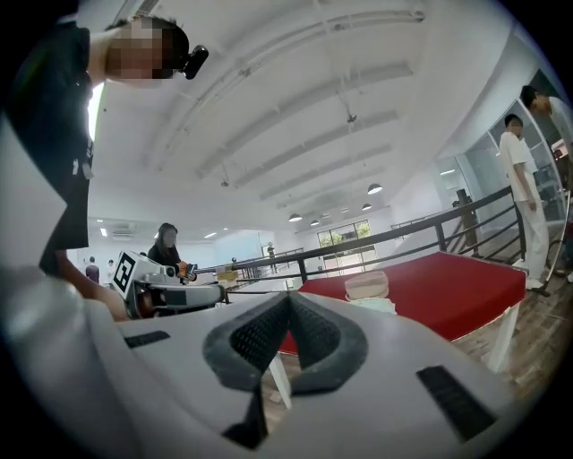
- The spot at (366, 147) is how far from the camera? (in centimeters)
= 399.3
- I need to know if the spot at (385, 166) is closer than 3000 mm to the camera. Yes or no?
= No
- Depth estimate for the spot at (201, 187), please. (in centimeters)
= 406.6
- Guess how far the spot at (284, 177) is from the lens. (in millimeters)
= 5271
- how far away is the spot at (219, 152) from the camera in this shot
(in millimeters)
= 3204
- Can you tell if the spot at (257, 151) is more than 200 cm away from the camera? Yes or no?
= Yes
